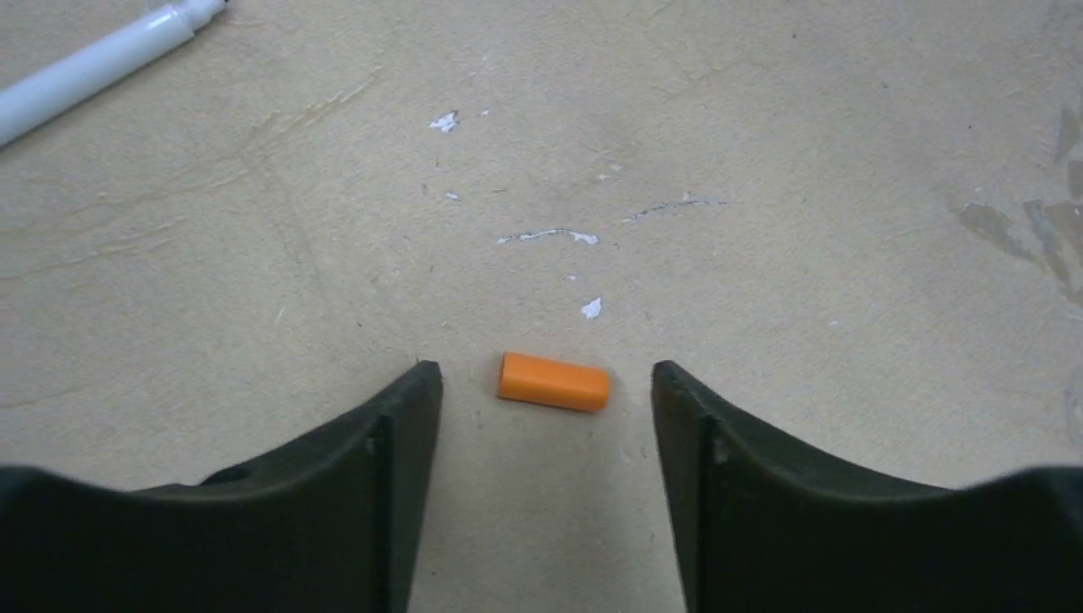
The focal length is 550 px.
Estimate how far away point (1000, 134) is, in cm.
20.2
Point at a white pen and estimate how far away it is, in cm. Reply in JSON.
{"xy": [106, 60], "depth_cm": 14.9}
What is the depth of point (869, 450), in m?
0.176
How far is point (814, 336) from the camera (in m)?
0.178
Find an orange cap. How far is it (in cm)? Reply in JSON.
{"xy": [543, 382], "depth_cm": 15.2}
